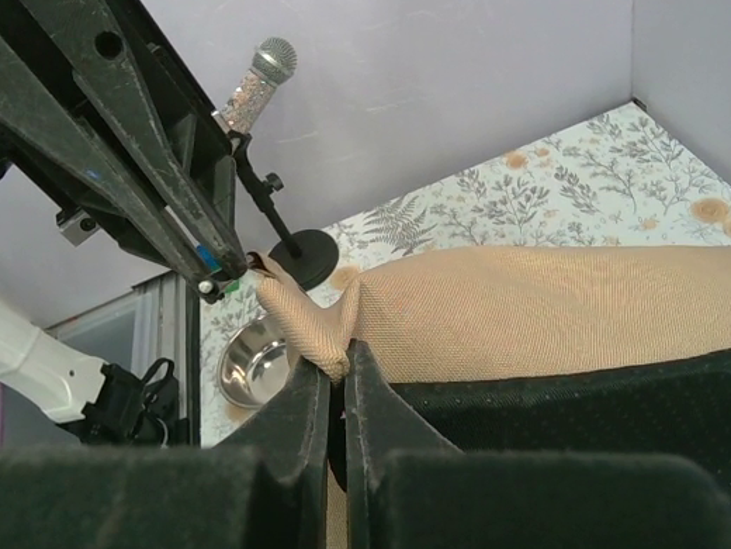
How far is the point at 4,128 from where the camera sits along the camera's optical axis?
170 millimetres

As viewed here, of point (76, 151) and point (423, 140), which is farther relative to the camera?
point (423, 140)

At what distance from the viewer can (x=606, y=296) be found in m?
0.227

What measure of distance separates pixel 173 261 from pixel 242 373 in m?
0.563

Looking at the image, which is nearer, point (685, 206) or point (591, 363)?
point (591, 363)

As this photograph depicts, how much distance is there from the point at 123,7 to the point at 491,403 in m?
0.181

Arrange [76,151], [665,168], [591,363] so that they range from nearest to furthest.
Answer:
[76,151] < [591,363] < [665,168]

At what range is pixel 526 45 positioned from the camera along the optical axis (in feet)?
2.440

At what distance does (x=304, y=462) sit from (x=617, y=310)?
0.618 feet

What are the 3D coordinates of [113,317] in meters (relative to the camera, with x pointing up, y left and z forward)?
(-0.070, 0.412, 0.883)

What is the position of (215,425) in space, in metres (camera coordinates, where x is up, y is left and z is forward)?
(-0.187, 0.186, 0.676)

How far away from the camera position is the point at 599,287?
0.750 ft

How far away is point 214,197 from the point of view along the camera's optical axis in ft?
0.643

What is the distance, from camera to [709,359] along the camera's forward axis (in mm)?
220

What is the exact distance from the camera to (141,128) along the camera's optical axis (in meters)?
0.162

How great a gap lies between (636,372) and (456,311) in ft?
0.254

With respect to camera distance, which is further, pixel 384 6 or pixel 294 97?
pixel 294 97

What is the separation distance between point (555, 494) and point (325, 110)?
75.8 centimetres

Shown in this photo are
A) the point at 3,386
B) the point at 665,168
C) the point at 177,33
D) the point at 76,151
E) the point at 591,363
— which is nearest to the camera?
the point at 76,151

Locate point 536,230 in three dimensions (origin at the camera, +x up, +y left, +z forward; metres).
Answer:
(0.057, -0.218, 0.715)

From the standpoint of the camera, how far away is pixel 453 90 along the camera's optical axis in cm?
77.0

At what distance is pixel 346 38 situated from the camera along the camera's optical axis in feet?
2.254

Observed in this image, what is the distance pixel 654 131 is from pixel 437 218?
0.314 meters
